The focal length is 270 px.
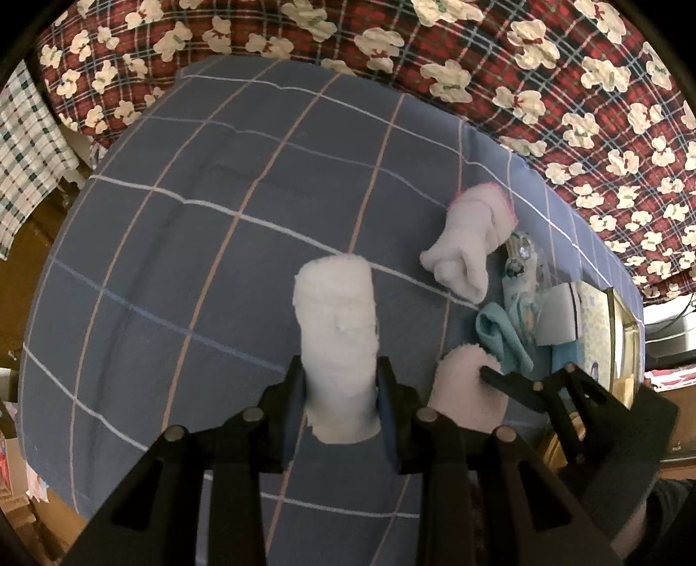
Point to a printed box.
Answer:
(596, 322)

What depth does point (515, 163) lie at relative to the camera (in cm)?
29.8

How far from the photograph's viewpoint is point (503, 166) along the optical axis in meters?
0.286

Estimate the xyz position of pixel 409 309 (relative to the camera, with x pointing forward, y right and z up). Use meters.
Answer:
(0.199, 0.053, -0.009)

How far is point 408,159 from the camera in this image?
240 millimetres

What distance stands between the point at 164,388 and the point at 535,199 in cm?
47.5

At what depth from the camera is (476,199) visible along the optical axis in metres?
0.180

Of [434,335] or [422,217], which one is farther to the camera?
[422,217]

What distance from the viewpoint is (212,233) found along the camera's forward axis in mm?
176

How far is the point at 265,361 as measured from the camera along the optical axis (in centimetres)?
16.6

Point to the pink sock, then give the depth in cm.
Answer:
(468, 388), 16.7 cm

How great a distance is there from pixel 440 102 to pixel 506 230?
0.227 m

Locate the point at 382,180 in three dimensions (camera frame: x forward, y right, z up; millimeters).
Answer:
(223, 38, 106)

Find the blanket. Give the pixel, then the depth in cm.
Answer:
(209, 244), 17.4 cm

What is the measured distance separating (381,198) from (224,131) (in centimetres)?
16.5

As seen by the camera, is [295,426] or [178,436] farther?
[295,426]

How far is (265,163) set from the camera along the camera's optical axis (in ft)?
0.661

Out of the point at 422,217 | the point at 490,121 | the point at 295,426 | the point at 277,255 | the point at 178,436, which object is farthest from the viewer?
the point at 490,121

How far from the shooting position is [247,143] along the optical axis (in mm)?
203

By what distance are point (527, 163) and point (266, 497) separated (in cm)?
52.7
